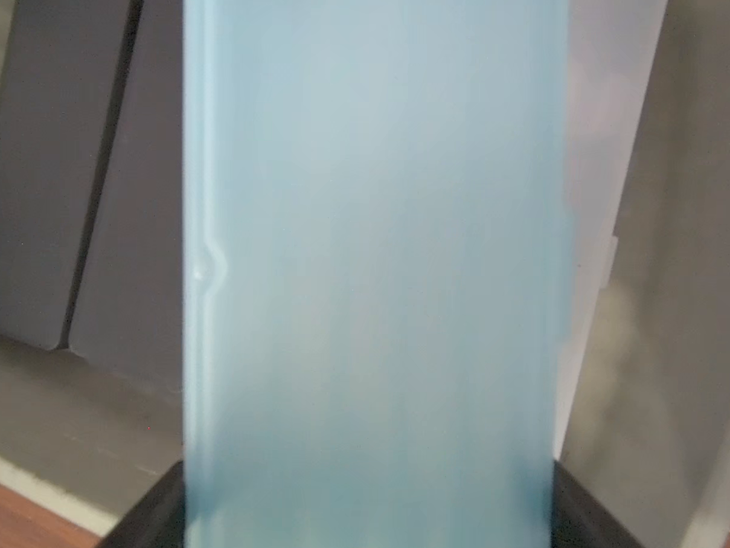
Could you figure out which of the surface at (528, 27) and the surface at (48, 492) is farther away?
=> the surface at (48, 492)
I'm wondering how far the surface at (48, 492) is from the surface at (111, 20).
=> 196 mm
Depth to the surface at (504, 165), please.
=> 78 mm
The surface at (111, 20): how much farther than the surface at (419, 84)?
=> 109 mm
